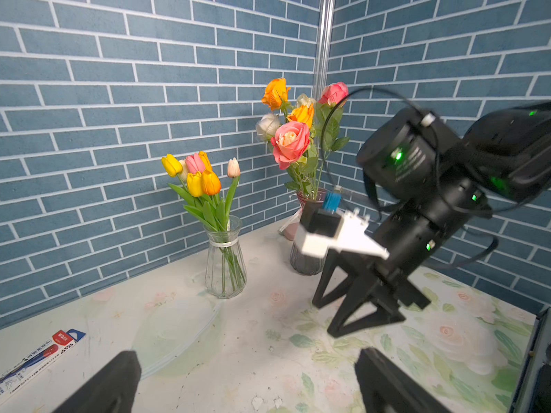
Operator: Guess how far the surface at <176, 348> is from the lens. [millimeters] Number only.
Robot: 434
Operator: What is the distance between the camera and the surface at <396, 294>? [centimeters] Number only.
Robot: 25
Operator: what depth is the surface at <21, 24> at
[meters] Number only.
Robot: 0.36
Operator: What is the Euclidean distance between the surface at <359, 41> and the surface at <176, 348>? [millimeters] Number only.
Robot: 941
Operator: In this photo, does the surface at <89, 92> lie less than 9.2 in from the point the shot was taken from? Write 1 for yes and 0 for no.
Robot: 0
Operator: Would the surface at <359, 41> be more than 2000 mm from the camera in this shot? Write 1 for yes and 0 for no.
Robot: 0
